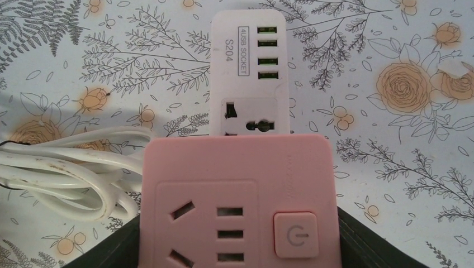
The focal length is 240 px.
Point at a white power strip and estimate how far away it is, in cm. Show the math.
Position in the image: (249, 60)
Edges: (211, 73), (287, 71)
Span in the image = √((287 − 211)² + (73 − 71)²) = 76 px
True span ≈ 4.7 cm
Depth = focal length × true span / span in the image = 240 × 4.7 / 76 = 14.8 cm
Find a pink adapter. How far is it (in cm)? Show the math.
Position in the image: (239, 206)
Edges: (141, 201), (335, 201)
Span in the image = 335 − 141 = 194 px
True span ≈ 5.8 cm
Depth = focal length × true span / span in the image = 240 × 5.8 / 194 = 7.2 cm
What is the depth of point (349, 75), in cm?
17.9
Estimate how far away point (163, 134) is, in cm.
17.7
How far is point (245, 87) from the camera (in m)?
0.144
